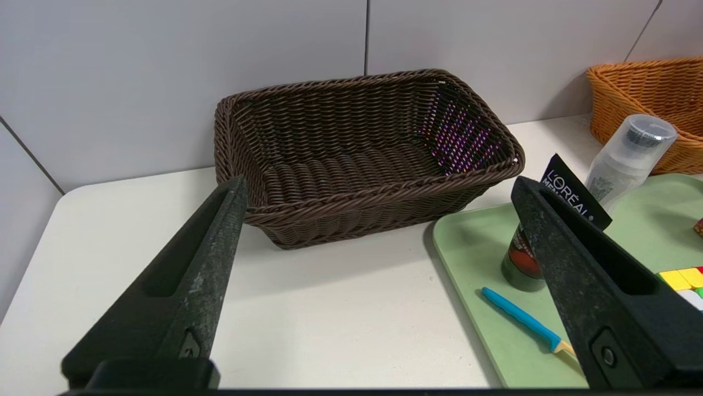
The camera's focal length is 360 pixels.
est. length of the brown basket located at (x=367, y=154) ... 30cm
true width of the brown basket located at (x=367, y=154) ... 19cm
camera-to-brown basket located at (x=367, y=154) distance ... 48cm
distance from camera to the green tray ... 42cm
